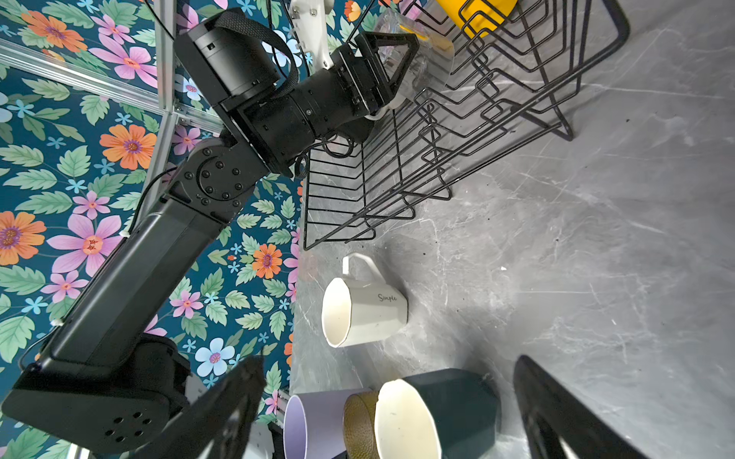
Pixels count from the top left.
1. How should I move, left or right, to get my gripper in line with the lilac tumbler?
Hmm, left.
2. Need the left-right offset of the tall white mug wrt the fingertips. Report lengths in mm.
Should be 23mm left.
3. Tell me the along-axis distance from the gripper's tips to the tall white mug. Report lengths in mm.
190mm in the pointing direction.
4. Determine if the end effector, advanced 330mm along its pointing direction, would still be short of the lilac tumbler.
No.
